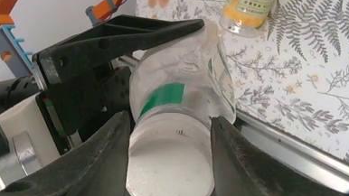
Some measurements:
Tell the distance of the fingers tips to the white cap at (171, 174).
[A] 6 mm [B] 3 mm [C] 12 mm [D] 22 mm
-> D
